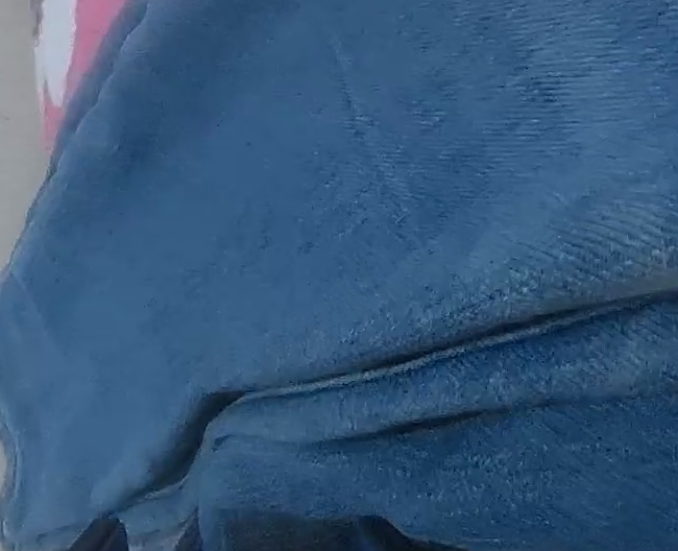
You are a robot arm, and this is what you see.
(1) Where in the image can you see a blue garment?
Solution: (558, 50)
